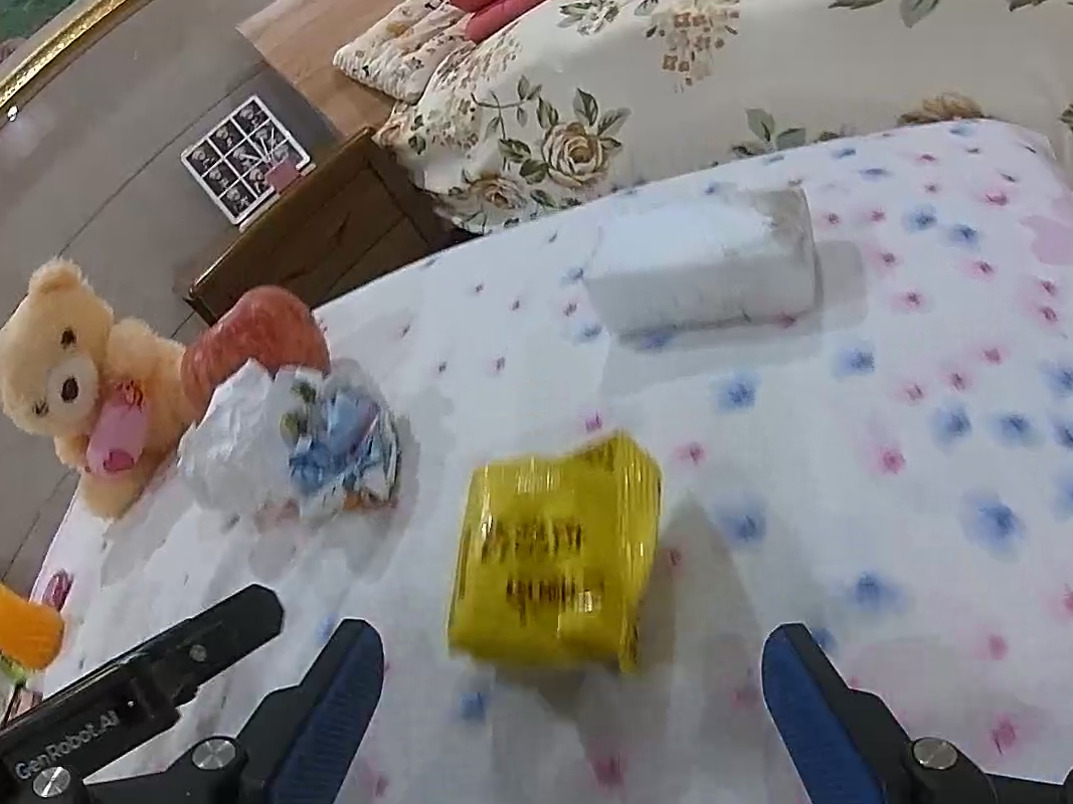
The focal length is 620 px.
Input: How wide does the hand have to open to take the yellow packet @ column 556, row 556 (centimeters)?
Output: Somewhere near 4.4 cm.
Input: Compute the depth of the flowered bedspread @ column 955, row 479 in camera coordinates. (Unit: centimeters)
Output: Estimated at 13.4 cm.
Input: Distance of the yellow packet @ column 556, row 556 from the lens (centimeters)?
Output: 13.3 cm.
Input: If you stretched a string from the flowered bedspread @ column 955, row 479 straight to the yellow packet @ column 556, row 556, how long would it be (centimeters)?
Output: Straight line: 10.1 cm.
